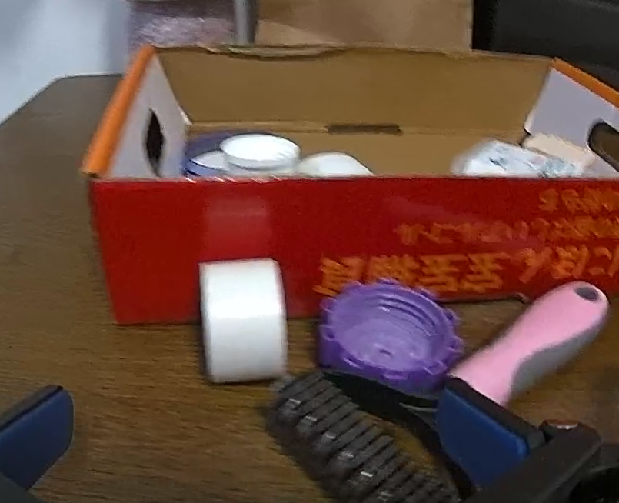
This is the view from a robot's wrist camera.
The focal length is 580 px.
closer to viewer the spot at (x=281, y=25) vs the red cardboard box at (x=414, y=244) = red cardboard box at (x=414, y=244)
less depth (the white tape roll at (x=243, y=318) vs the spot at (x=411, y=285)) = white tape roll at (x=243, y=318)
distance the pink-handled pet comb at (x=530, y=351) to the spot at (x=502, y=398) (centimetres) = 2.4
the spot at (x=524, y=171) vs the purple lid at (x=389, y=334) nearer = purple lid at (x=389, y=334)
